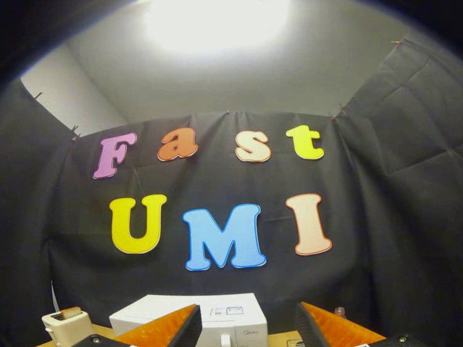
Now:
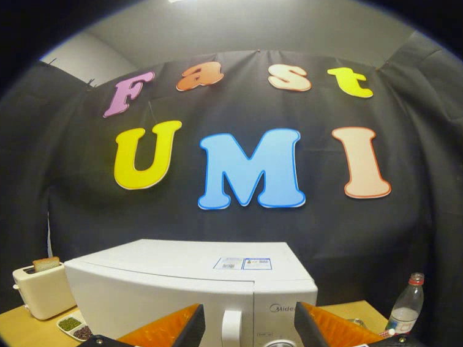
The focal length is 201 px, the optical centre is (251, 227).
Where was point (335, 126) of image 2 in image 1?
[289, 195]
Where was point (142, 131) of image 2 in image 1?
[132, 201]
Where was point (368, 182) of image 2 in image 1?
[313, 242]
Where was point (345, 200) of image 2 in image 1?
[296, 257]
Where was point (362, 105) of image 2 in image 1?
[313, 167]
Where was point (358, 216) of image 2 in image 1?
[306, 268]
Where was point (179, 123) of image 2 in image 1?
[164, 198]
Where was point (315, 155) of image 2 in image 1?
[273, 223]
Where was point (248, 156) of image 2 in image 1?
[222, 229]
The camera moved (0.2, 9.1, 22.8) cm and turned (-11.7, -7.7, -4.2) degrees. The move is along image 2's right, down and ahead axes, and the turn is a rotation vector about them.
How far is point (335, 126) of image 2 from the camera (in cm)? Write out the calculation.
Same point in image 1: (289, 195)
Lens distortion: too large to triangulate
Depth by eye ≈ 57.8 cm
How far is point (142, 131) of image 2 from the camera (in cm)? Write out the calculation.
Same point in image 1: (132, 201)
Lens distortion: too large to triangulate
Depth by eye ≈ 66.0 cm
